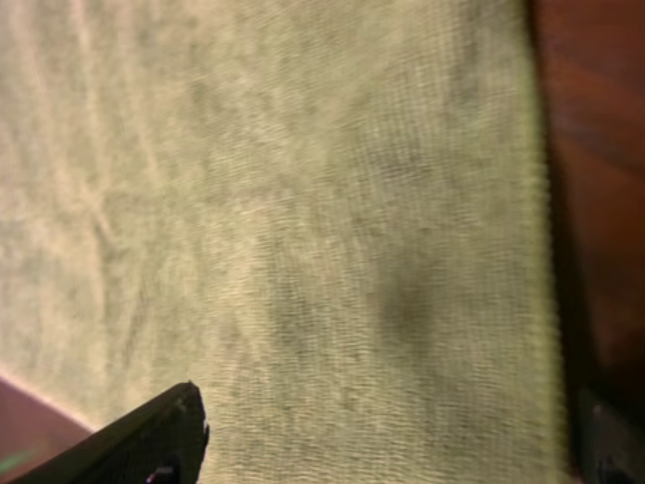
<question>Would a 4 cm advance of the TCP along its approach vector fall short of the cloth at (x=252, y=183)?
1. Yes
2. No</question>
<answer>1.</answer>
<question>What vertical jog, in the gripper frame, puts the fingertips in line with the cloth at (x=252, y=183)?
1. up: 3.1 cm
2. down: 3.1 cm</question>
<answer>1.</answer>
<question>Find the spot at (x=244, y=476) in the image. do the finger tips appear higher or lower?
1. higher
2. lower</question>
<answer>1.</answer>
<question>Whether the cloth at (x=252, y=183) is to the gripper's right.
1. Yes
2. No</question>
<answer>2.</answer>
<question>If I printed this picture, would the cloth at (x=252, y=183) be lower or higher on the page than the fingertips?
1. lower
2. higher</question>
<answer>2.</answer>
